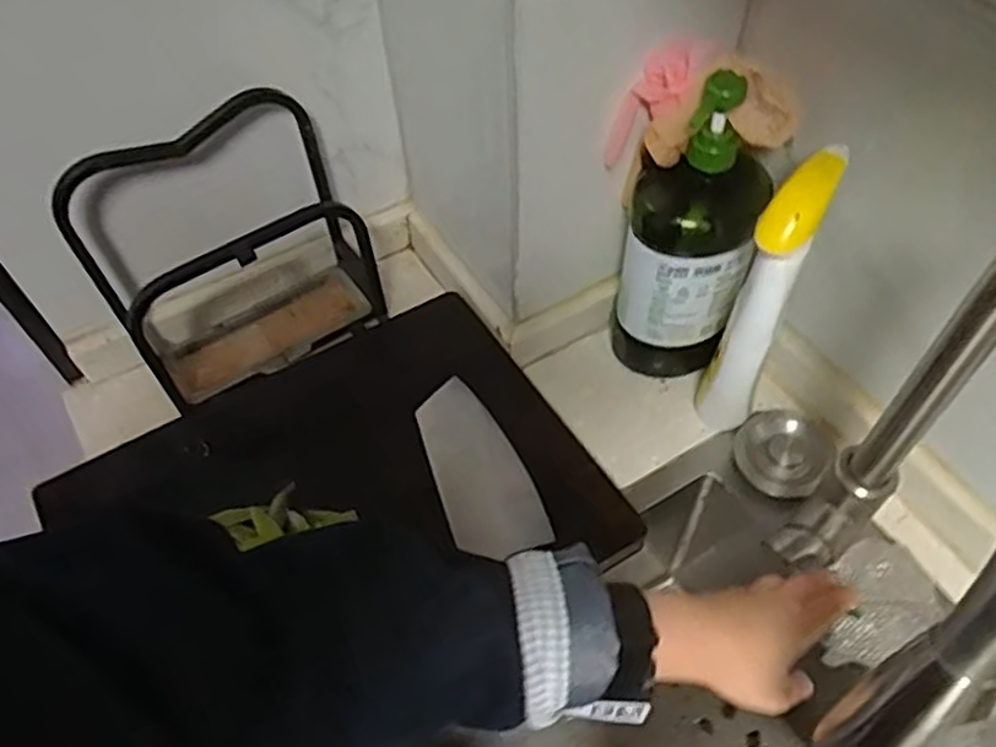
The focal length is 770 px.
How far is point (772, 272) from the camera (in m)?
0.560
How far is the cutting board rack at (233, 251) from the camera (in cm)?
62.1
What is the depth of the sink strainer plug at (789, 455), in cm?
63.9
